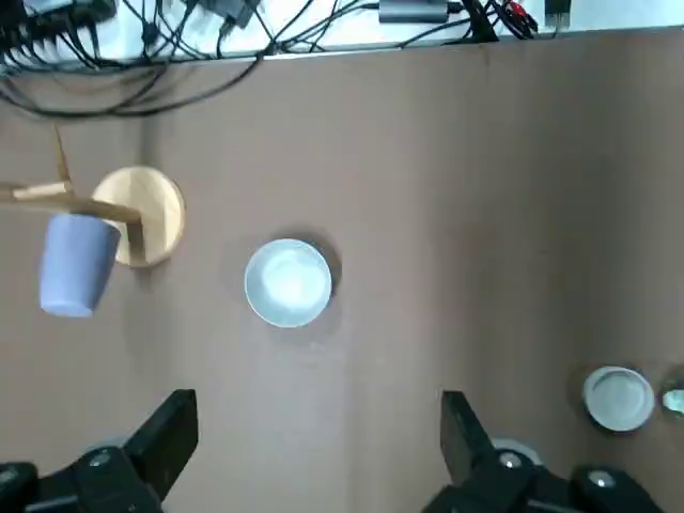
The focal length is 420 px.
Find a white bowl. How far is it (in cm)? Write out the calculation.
Pixel: (289, 278)
Edges: (288, 239), (288, 327)
Apparent size = 327 − 239 = 88 px
True size ≈ 12.1 cm
Depth = focal length × true size / apparent size = 420 × 12.1 / 88 = 57.8 cm
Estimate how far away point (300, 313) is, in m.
0.591
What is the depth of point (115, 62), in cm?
62.8
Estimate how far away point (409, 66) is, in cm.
59.1
